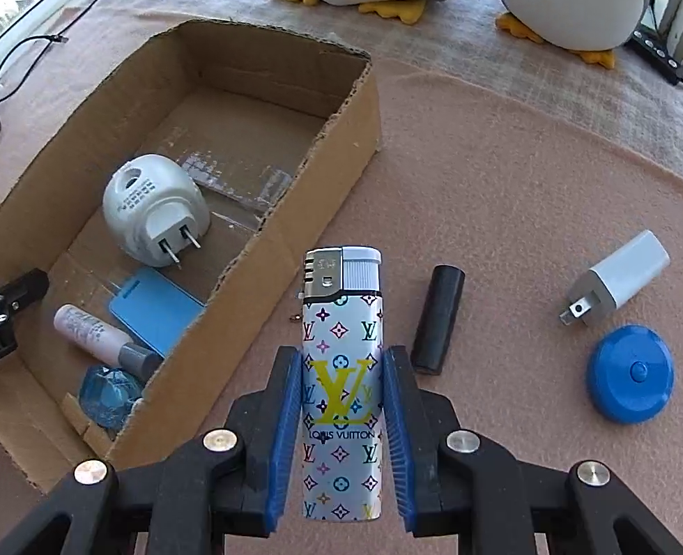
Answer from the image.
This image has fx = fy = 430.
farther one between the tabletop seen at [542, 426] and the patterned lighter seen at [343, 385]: the tabletop
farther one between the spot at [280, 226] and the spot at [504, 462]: the spot at [280, 226]
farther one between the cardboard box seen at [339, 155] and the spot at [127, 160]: the spot at [127, 160]
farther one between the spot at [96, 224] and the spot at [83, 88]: the spot at [83, 88]
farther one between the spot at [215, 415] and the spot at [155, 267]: the spot at [155, 267]
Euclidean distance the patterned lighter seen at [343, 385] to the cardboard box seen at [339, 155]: 12.0 cm
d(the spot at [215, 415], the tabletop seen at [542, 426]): 15.9 cm
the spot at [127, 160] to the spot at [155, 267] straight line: 9.6 cm
